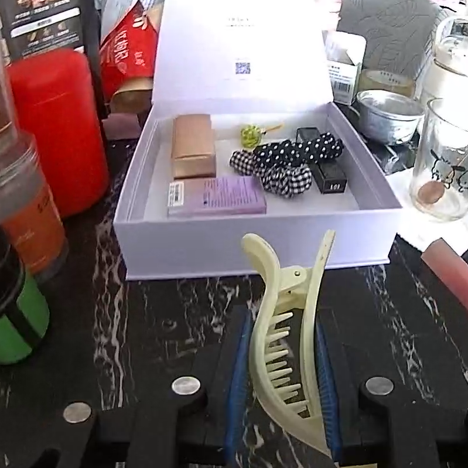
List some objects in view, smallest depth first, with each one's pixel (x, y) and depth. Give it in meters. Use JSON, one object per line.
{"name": "red plastic container", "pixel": [54, 101], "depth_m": 0.248}
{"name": "purple small box", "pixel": [229, 195], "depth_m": 0.332}
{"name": "black checkered scrunchie", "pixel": [282, 168], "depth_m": 0.353}
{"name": "metal bowl", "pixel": [386, 118], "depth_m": 0.433}

